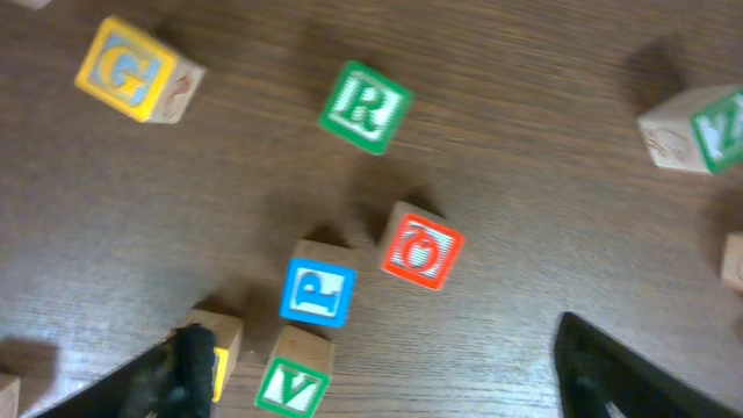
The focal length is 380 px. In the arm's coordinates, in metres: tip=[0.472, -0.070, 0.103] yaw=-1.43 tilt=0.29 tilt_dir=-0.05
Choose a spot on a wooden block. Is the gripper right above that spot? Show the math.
Wooden block: pixel (422, 244)
Spot straight below the gripper: (359, 237)
Error right in the image ≈ 0.028 m
Error up in the image ≈ 0.004 m
Image right, in the arm's axes = (cos(yaw), sin(yaw)) = (cos(-1.43), sin(-1.43)) = (0.140, -0.990)
Image up, in the arm's axes = (-sin(yaw), cos(yaw)) = (0.990, 0.140)
Move = error right × image right + error up × image up = 0.028 × (0.140, -0.990) + 0.004 × (0.990, 0.140) = (0.008, -0.027) m
New position = tip + move = (0.472, -0.070) + (0.008, -0.027) = (0.480, -0.097) m
Distance to move = √(0.008² + (-0.027)²) = 0.028 m
Lined up (within 0.02 m)? 0.028 ≥ 0.02, so no
